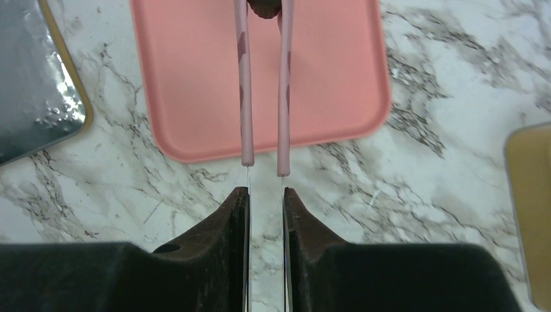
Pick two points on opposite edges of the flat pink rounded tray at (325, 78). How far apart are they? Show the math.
True span ≈ 22.6 cm
Edges: (145, 88), (390, 88)
Span in the image = 390 - 145 = 245 px
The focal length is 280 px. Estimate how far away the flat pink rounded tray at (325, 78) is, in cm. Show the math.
Distance = focal length · true span / span in the image = 280 · 22.6 / 245 = 25.8 cm
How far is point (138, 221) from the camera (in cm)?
27.7
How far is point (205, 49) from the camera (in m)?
0.265
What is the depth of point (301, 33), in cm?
26.1
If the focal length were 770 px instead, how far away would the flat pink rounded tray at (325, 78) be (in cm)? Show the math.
Distance = focal length · true span / span in the image = 770 · 22.6 / 245 = 71.0 cm
